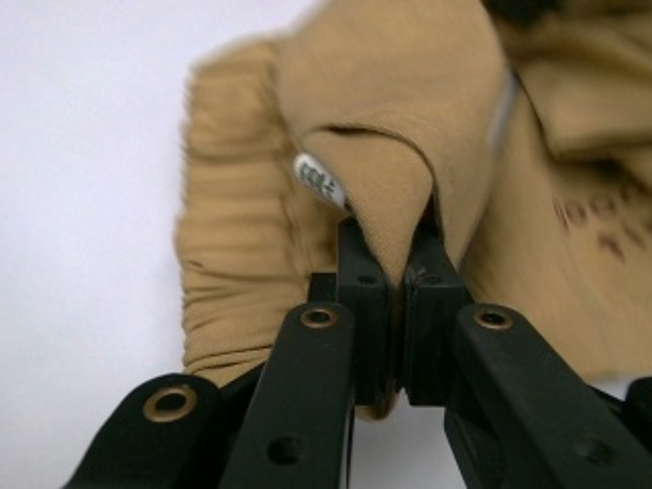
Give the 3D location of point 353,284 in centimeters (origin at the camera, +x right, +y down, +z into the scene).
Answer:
(0.5, 0.7, 8.0)

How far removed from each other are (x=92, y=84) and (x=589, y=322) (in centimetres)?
24.7

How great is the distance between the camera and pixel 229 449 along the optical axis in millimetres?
64

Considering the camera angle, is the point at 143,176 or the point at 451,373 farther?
the point at 143,176

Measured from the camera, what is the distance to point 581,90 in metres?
0.174

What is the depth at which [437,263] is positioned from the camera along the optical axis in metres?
0.087

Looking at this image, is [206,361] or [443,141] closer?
[443,141]

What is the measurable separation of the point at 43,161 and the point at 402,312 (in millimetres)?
191

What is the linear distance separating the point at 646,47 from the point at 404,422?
0.176 metres

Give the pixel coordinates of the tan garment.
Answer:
[396, 100]

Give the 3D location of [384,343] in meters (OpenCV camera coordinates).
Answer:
(0.011, 0.018, 0.082)

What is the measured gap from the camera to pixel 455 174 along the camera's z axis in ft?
0.344

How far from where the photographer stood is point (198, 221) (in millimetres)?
159

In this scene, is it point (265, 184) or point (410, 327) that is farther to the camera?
point (265, 184)

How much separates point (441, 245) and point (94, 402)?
121mm

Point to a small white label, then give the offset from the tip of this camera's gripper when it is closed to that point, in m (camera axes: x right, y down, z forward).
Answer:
(316, 180), offset (-0.018, -0.017, -0.008)

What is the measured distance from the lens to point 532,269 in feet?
0.452

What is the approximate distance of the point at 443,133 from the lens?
0.102 meters

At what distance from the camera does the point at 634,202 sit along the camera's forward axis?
6.12 inches
